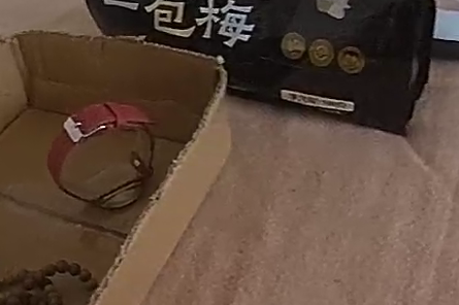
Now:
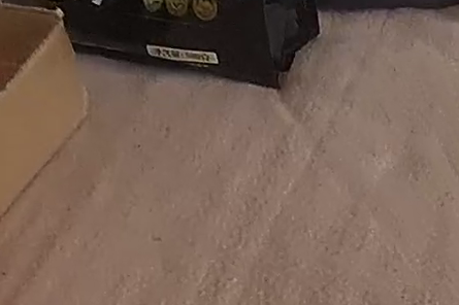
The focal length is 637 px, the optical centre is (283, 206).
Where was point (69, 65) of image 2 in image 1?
[222, 108]
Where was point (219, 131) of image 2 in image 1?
[365, 177]
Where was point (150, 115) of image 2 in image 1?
[295, 159]
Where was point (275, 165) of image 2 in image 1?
[425, 211]
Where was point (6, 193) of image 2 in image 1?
[177, 235]
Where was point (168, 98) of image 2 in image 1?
[308, 142]
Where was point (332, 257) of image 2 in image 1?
out of view
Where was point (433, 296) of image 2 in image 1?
out of view
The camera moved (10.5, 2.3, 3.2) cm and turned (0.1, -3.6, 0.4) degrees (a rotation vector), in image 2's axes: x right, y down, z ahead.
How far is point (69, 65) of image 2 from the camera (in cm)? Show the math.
Match in image 1: (222, 108)
Lens distortion: too large to triangulate
Depth ≈ 31.9 cm
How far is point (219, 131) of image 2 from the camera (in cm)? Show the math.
Match in image 1: (365, 177)
Lens distortion: small
Corrected for the turn = (365, 177) rotated by (-0.1, 3.6, -0.4) degrees = (406, 177)
Disparity in x = 406 - 219 = 187 px
Pixels from centre = 406 - 283 = 123 px
Depth = (focal length · move right - pixels from centre · move ahead) / disparity = (637 · 10.5 - 123 · 3.2) / 187 = (6688.5 - 393.6) / 187 = 6294.9 / 187 = 33.7 cm
